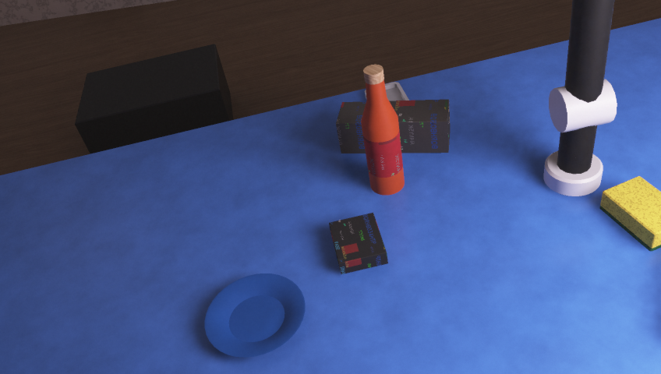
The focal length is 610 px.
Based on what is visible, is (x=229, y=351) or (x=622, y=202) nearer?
(x=229, y=351)

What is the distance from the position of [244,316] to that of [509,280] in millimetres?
388

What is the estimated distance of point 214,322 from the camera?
890mm

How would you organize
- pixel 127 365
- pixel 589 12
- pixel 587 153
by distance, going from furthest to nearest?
1. pixel 587 153
2. pixel 127 365
3. pixel 589 12

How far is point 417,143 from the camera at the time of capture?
43.84 inches

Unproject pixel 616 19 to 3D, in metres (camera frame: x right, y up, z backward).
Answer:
(1.201, 0.701, -2.568)

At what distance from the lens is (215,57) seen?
236.6 cm

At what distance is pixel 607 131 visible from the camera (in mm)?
1092

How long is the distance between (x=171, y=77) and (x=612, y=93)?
1756mm

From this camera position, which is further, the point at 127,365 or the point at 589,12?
the point at 127,365

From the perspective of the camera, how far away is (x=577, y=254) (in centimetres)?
89.6

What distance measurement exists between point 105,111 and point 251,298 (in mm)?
1500

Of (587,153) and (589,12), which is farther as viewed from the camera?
(587,153)

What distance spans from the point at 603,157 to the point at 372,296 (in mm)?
478

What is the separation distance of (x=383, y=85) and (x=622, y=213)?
0.403 metres

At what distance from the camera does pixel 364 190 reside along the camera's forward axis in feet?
3.523

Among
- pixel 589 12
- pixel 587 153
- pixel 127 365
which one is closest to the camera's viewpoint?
pixel 589 12

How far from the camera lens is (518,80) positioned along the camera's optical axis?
4.114ft

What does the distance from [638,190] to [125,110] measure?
174.6cm

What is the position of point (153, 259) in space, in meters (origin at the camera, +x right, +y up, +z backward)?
(-0.296, -0.121, -1.026)

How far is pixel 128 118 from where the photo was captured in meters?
2.183

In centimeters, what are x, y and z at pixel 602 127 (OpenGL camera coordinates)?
(49.0, 10.7, -110.2)

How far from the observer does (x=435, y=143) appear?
1106 millimetres
